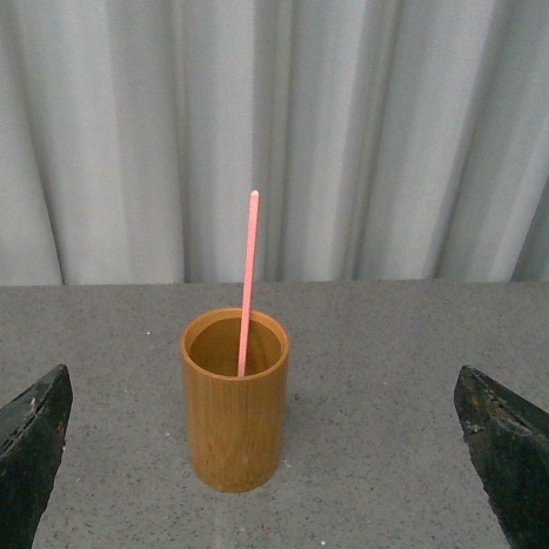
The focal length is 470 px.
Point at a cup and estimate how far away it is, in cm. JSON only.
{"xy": [234, 414], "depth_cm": 32.6}
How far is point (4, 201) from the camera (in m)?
0.57
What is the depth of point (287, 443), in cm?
41.7
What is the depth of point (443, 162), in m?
0.58
